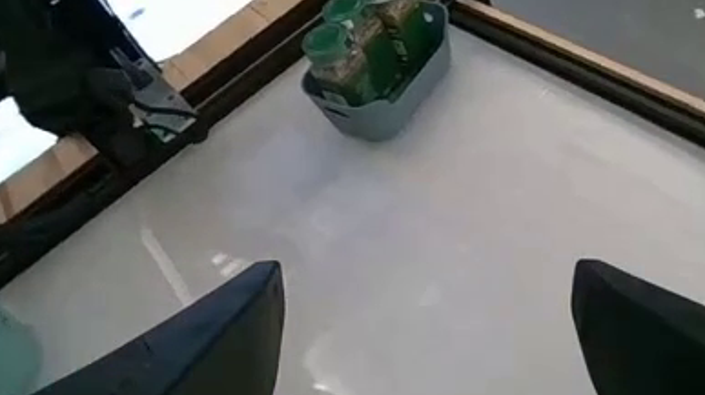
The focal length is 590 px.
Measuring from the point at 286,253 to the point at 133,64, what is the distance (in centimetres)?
37.6

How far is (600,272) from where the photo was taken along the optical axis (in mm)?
96

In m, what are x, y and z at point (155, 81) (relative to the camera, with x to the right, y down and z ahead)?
(-0.239, -0.143, 0.730)

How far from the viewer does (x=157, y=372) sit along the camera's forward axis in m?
0.066

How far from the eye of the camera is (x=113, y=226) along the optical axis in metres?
0.660

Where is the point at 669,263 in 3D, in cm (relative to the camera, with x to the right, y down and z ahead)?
(23.1, 4.8, 41.8)

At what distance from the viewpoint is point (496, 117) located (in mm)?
558

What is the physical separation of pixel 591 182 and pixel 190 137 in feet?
1.457

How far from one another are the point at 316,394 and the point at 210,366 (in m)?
0.405

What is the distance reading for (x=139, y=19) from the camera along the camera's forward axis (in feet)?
9.195

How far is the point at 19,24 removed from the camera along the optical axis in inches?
22.16

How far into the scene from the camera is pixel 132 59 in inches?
34.31

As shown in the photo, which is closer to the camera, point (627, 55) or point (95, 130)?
point (95, 130)

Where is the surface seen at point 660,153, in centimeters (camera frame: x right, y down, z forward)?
(25.4, -3.6, 47.3)

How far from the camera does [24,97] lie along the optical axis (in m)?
0.577

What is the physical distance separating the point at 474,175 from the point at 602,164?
108 mm

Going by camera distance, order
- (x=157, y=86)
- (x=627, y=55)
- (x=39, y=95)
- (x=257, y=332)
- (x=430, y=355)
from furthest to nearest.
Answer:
(x=627, y=55) → (x=157, y=86) → (x=39, y=95) → (x=430, y=355) → (x=257, y=332)

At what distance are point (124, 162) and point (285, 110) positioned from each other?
0.189m

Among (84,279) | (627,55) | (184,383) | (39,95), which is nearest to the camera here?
(184,383)

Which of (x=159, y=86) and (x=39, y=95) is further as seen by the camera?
(x=159, y=86)

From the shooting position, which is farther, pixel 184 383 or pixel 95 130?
pixel 95 130

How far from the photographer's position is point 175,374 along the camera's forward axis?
0.217 ft
